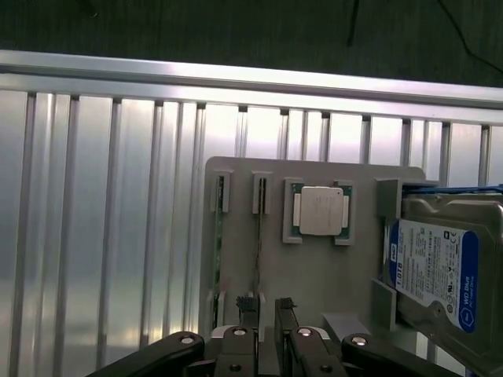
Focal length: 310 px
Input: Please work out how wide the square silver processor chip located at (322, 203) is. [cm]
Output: ~3.7 centimeters
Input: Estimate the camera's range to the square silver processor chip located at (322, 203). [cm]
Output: ~27.4 centimeters
